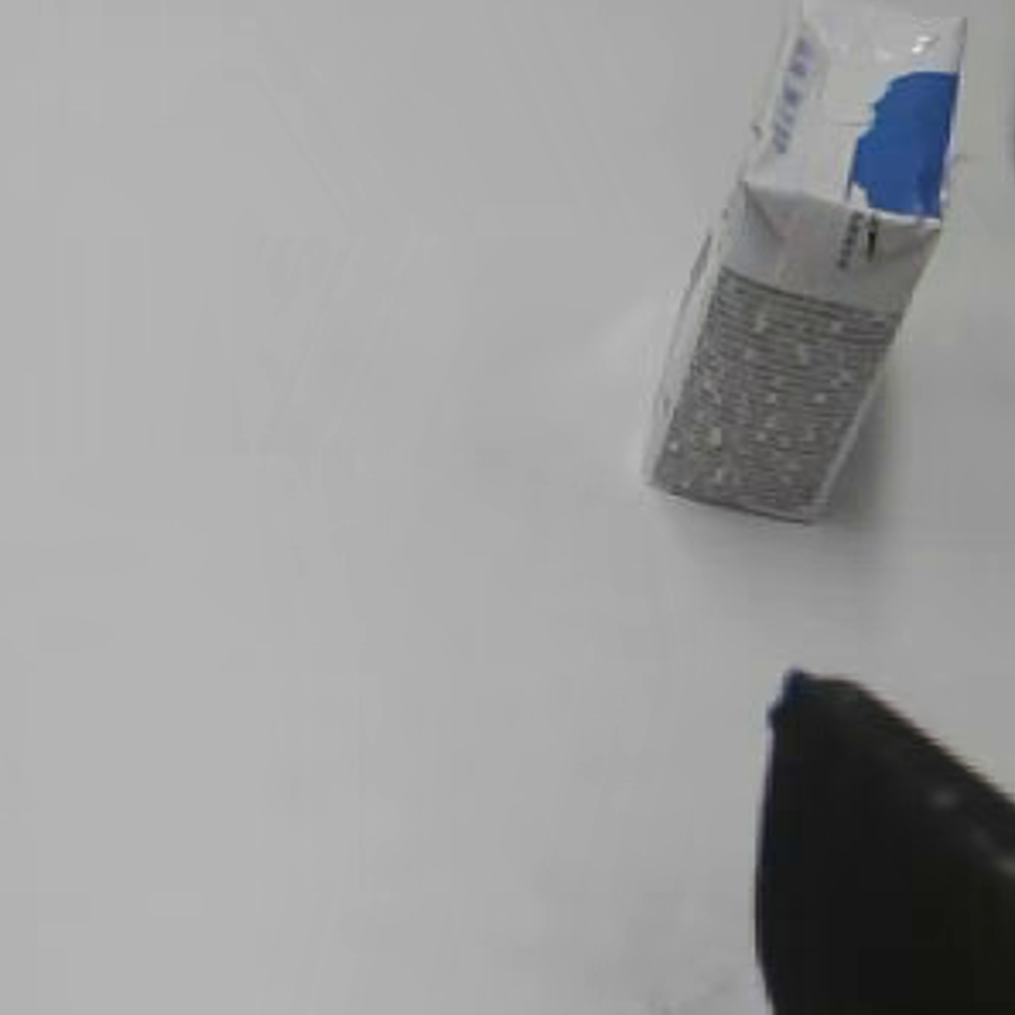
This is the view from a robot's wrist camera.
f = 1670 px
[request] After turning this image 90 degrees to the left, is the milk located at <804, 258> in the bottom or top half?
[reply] top
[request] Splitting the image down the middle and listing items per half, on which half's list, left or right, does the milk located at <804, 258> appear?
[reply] right
